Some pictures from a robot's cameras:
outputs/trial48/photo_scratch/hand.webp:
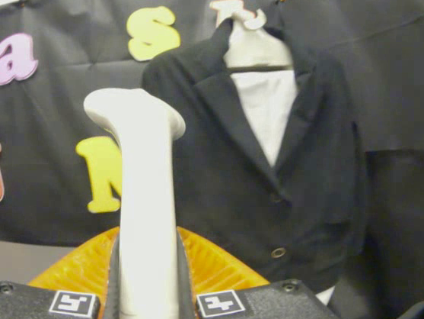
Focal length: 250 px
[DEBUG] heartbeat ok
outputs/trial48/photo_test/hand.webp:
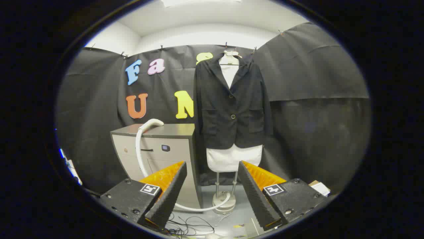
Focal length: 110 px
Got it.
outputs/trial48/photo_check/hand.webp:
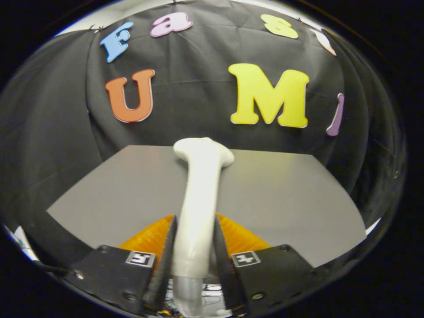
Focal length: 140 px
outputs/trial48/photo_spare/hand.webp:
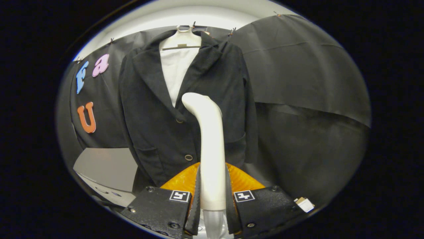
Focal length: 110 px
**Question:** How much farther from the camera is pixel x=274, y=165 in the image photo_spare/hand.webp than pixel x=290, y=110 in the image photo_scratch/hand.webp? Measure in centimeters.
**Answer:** 21.7

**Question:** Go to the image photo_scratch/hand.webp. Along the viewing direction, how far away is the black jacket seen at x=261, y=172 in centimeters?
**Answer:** 37.5

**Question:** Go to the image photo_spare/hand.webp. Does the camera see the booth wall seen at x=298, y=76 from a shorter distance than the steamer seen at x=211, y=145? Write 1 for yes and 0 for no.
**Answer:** 0

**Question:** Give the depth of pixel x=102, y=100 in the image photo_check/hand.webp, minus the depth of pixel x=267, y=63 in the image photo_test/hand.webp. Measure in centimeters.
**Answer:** -33.3

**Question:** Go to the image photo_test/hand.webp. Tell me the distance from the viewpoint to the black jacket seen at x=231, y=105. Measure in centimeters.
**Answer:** 56.2

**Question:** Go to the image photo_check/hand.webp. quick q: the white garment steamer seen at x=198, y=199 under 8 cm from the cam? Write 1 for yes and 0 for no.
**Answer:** 0

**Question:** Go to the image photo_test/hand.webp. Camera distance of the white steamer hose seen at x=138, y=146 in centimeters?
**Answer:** 39.4

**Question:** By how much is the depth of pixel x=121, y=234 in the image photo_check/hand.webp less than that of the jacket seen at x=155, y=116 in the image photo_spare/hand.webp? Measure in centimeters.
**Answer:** 12.6

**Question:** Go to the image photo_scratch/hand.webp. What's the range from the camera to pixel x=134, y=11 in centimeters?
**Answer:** 70.5

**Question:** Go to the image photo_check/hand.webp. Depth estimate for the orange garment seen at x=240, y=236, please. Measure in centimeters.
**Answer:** 10.0

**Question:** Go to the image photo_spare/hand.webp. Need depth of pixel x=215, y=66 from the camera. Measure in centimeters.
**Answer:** 25.3

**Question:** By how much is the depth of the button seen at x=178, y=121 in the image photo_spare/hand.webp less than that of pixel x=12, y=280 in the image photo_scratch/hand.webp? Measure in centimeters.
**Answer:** 6.3

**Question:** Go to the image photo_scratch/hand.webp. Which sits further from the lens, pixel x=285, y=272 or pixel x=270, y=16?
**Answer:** pixel x=270, y=16

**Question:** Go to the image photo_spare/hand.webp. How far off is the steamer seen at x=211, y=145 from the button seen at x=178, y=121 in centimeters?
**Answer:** 16.3

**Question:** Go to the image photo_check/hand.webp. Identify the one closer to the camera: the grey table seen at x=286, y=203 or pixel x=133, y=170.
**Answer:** grey table seen at x=286, y=203

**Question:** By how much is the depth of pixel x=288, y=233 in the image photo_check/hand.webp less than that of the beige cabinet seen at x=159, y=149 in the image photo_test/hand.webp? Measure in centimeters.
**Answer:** 33.3

